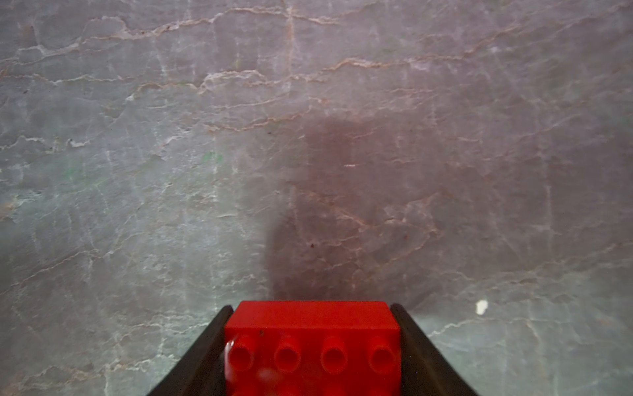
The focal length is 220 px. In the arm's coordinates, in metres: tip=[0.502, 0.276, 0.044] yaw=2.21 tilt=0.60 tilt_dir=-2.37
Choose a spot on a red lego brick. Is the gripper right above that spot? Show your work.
Red lego brick: at (312, 328)
Going straight down, the gripper lands at: (314, 320)
Offset right in the image ≈ 0.001 m
Offset up in the image ≈ 0.007 m, ignoring height (the point only appears below the landing spot because of the viewpoint)
Image right, in the arm's axes = (cos(yaw), sin(yaw)) = (cos(2.21), sin(2.21)) = (-0.597, 0.803)
Image up, in the arm's axes = (-sin(yaw), cos(yaw)) = (-0.803, -0.597)
Move = offset right * image right + offset up * image up = 0.001 * (-0.597, 0.803) + 0.007 * (-0.803, -0.597) = (-0.006, -0.003) m
Goal = tip + move = (0.502, 0.276) + (-0.006, -0.003) = (0.496, 0.273) m
Distance to move = sqrt((-0.006)^2 + (-0.003)^2) = 0.007 m
Lined up (within 0.02 m)? 0.007 < 0.02, so yes
